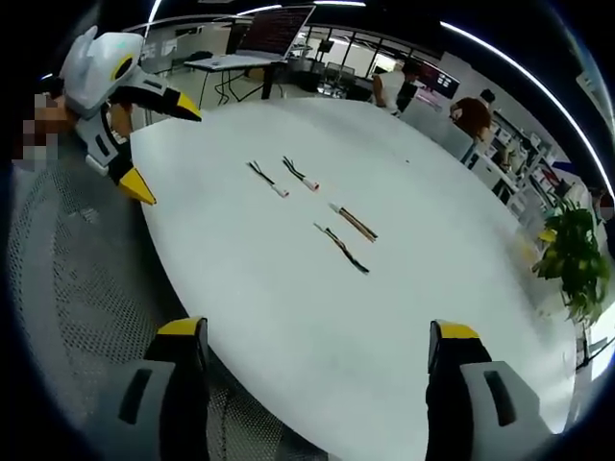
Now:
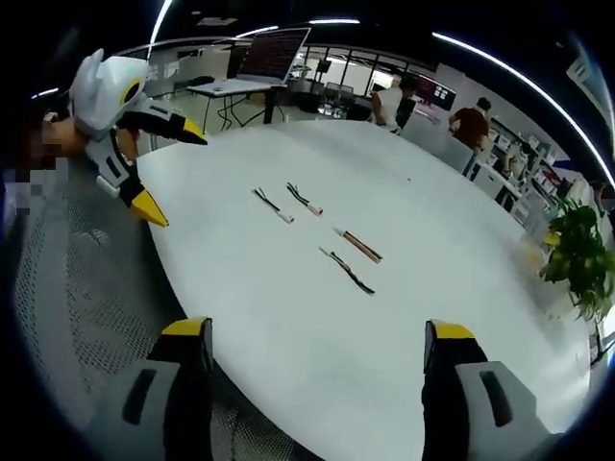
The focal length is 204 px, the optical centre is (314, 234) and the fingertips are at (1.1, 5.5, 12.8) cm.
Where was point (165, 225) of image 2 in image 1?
[153, 203]
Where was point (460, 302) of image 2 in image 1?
[456, 290]
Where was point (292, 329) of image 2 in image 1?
[286, 309]
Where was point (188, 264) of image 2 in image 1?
[180, 240]
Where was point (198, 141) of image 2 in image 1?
[192, 117]
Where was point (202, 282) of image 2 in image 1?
[193, 259]
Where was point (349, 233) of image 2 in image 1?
[345, 209]
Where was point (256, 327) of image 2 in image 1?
[249, 307]
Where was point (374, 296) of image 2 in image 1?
[369, 275]
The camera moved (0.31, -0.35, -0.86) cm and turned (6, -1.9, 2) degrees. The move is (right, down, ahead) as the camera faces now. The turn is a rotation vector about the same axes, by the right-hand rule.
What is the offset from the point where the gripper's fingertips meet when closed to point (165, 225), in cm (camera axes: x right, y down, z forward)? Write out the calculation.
In image 1: (153, 203)
Lens distortion: too large to triangulate
Depth ≈ 17.4 cm
Right of the camera ≈ -15.8 cm
Down from the camera ≈ -1.0 cm
From the fingertips = (right, down, depth) - fingertips = (-15.8, -1.0, 17.4) - (1.1, 5.5, 12.8) = (-16.9, -6.5, 4.6) cm
Between the fingers? no
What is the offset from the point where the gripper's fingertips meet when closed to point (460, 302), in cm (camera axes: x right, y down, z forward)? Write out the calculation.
In image 1: (456, 290)
Lens distortion: too large to triangulate
Depth ≈ 24.8 cm
Right of the camera ≈ 23.1 cm
Down from the camera ≈ 10.7 cm
From the fingertips = (right, down, depth) - fingertips = (23.1, 10.7, 24.8) - (1.1, 5.5, 12.8) = (22.0, 5.2, 12.0) cm
Between the fingers? no
